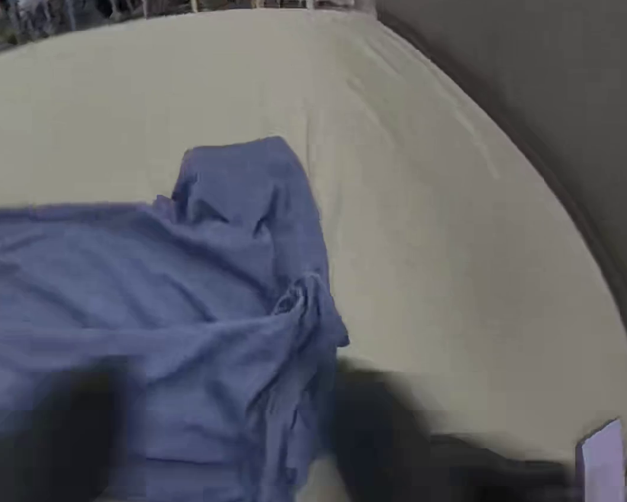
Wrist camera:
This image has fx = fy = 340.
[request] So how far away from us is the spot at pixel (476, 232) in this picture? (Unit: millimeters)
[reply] Depth: 382 mm.
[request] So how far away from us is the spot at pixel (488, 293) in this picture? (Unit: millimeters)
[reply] Depth: 331 mm.
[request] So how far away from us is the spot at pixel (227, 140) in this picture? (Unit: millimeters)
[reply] Depth: 432 mm.
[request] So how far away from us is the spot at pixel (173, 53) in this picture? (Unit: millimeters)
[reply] Depth: 635 mm.
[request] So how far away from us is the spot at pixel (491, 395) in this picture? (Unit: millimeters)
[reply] Depth: 265 mm.
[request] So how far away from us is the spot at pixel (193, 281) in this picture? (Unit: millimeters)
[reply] Depth: 289 mm.
